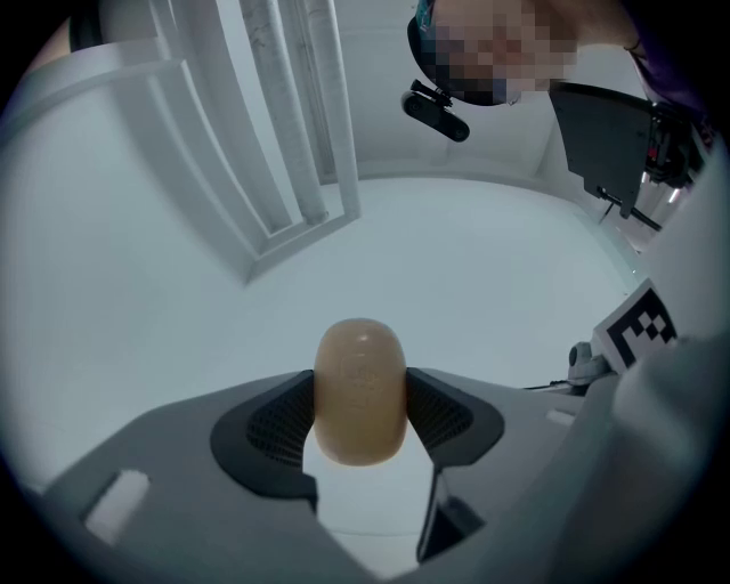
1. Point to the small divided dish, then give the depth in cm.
I don't see the small divided dish anywhere in the frame.
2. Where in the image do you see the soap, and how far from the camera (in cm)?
x=362, y=391, 8 cm
